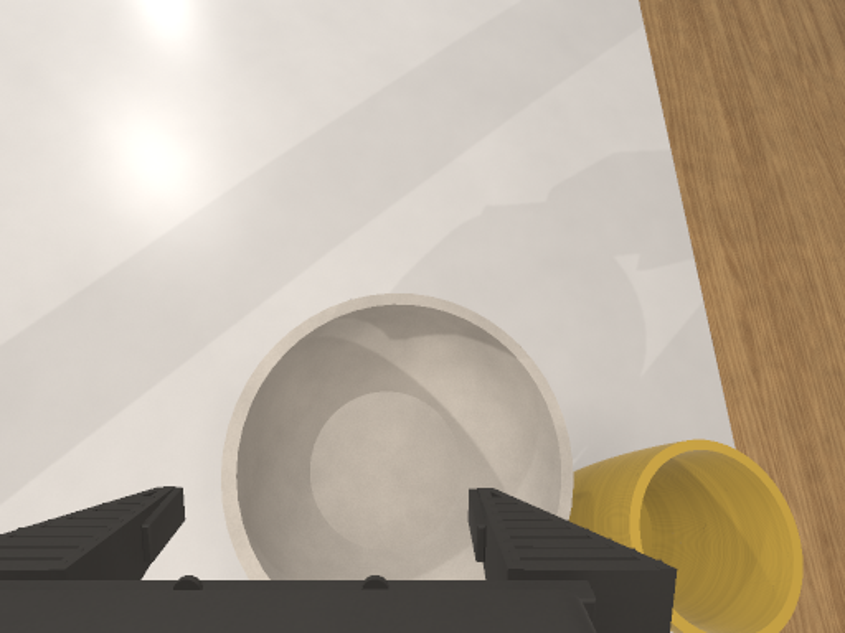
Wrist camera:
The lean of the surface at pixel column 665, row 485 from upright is 5 degrees.
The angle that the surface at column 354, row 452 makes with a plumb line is 90 degrees.
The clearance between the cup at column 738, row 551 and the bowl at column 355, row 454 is 1.4 cm.
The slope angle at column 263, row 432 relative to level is 71 degrees.
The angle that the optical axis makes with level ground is 67 degrees.
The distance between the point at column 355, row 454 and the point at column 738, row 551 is 16.7 cm.
